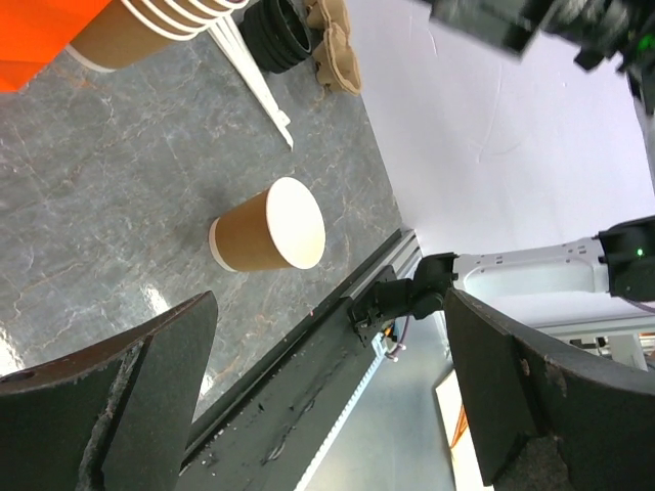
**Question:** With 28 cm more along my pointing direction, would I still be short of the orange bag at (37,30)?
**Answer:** No

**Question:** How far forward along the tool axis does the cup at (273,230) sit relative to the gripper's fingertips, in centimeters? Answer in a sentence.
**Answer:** The axial distance from the jaws to the cup at (273,230) is 15.3 cm.

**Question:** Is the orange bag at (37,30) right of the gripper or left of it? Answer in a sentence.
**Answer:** For alignment with the orange bag at (37,30), the direction of travel is left.

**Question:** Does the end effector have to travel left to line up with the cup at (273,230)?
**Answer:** Yes

